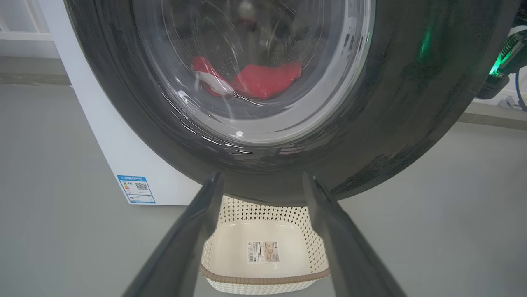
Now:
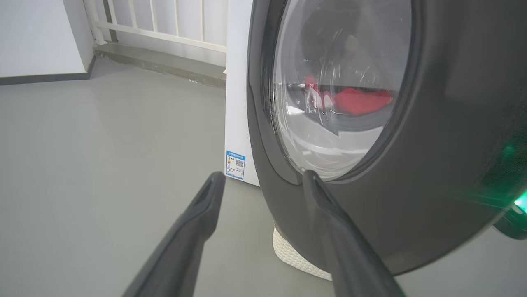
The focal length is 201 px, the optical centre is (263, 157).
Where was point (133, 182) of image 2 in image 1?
[1, 248]
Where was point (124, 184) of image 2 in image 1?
out of view
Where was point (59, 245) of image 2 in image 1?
out of view
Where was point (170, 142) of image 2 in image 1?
[52, 175]
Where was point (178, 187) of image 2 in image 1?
[70, 235]
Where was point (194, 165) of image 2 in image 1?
[90, 197]
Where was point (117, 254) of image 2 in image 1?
out of view
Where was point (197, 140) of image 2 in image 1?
[91, 162]
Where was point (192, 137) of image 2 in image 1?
[83, 161]
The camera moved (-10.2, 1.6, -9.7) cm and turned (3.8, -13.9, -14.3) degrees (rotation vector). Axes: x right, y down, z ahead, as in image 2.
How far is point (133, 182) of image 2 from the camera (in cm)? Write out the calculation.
In image 1: (1, 248)
Lens distortion: too large to triangulate
Depth ≈ 61.8 cm
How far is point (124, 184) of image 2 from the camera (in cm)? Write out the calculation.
In image 1: out of view, so can't triangulate
Depth ≈ 60.6 cm
